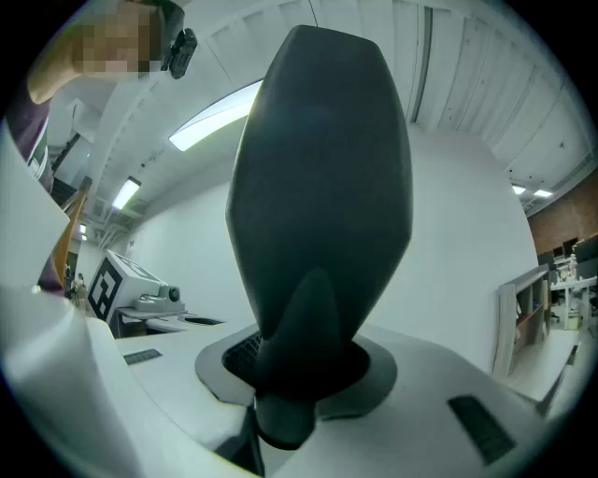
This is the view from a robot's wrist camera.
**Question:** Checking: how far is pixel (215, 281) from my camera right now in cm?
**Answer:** 105.2

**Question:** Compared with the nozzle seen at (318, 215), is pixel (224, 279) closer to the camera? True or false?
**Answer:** False.

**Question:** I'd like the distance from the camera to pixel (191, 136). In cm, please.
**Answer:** 76.4

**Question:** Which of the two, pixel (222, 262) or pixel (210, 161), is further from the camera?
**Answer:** pixel (210, 161)

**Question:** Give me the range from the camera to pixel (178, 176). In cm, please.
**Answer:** 144.1

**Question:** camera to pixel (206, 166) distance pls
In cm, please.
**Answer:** 139.1

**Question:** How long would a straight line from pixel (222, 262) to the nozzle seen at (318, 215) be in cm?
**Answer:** 122.3

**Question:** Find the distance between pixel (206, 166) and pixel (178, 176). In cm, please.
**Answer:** 48.7

